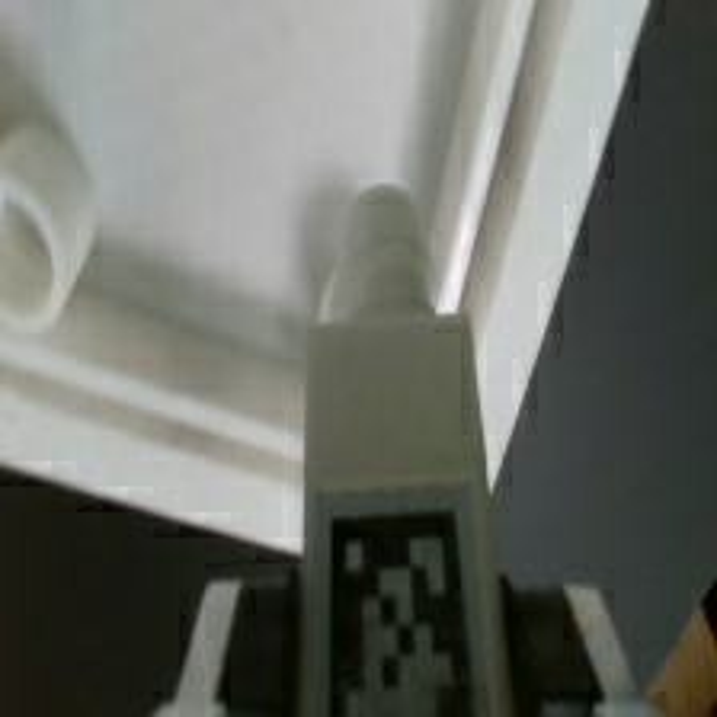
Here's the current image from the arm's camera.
> Can you see a round socket? (yes/no)
yes
> So how far away from us is the spot at (72, 235) in this picture, in centimeters?
approximately 16.5 cm
